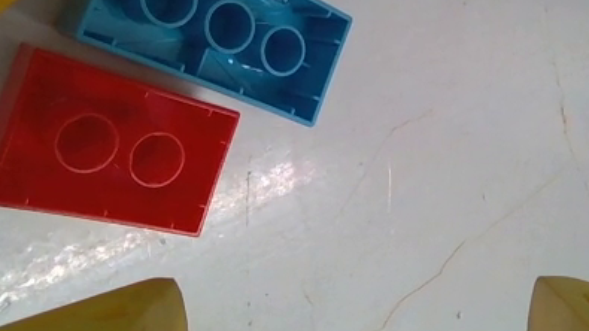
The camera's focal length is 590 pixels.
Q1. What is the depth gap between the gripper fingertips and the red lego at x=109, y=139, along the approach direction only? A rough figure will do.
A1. 40 millimeters

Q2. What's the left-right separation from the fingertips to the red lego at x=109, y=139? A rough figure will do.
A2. left 53 millimeters

